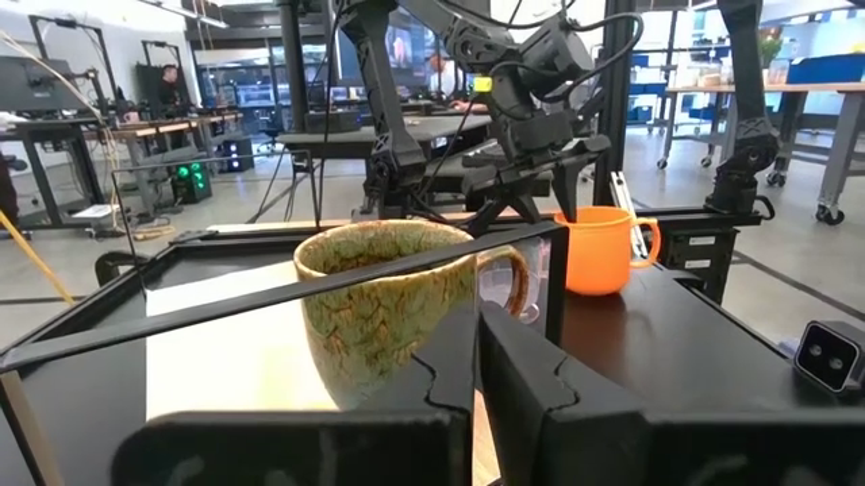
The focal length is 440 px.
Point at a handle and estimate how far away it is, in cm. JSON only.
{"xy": [518, 294], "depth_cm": 28.4}
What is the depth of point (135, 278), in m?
0.603
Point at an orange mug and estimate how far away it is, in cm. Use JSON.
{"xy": [599, 247], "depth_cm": 47.5}
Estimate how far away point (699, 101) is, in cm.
456.7
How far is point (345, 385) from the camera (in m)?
0.232
